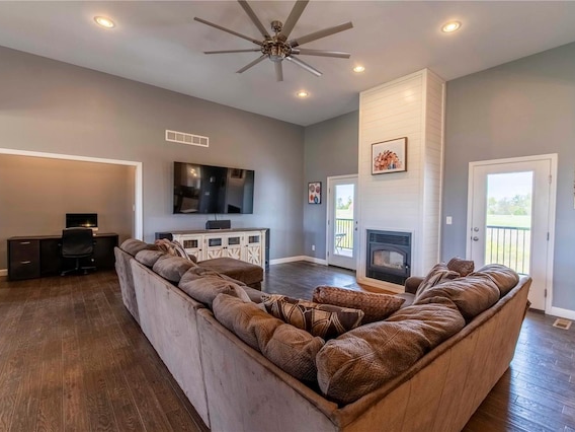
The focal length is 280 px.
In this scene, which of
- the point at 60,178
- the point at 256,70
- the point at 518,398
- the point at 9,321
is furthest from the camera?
the point at 60,178

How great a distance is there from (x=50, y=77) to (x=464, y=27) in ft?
18.3

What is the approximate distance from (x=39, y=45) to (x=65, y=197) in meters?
3.16

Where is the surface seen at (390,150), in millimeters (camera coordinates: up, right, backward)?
(1079, 1704, -4462)

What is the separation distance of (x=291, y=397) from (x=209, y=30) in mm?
3780

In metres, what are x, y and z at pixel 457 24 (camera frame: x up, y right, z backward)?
(2.13, 1.90, -2.98)

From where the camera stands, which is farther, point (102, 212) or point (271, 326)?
point (102, 212)

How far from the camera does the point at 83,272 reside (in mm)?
5570

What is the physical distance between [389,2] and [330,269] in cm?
470

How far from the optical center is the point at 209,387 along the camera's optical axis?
4.81ft

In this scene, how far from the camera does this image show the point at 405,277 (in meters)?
4.36

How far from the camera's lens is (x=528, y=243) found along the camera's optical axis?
361 cm

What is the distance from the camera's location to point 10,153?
4.00 m

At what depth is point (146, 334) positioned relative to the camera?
2.75 meters

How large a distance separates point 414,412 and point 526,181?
405 cm

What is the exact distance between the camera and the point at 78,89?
4.38 metres

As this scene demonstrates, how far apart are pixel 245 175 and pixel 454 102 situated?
4052mm

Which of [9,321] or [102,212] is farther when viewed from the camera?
[102,212]

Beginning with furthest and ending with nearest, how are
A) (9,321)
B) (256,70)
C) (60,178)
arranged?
(60,178), (256,70), (9,321)

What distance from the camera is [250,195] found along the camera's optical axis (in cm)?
609

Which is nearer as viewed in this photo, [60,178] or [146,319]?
[146,319]

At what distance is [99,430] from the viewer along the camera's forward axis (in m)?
1.68

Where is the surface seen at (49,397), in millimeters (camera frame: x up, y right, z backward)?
(-1240, -1631, -1979)
